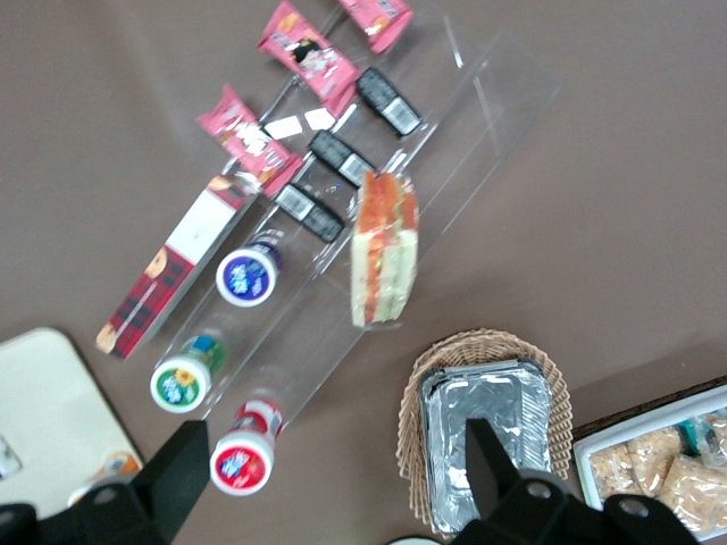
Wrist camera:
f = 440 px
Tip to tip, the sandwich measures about 6 inches.
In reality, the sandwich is 2 inches wide.
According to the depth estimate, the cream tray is 24 inches from the camera.
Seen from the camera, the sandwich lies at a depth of 13 inches.
